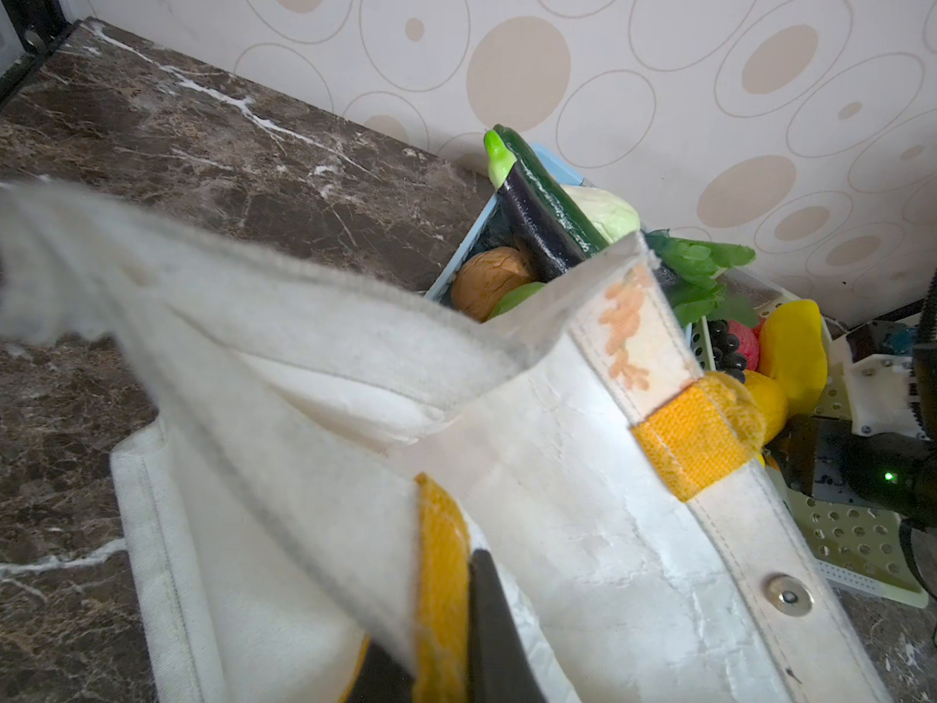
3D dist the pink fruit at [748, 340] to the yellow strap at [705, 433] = 36 cm
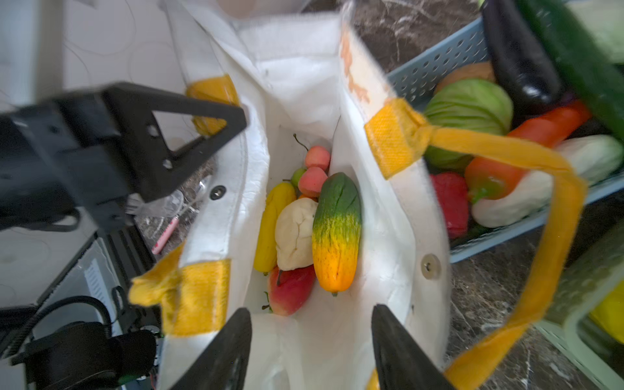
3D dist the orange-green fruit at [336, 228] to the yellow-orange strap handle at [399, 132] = 11 cm
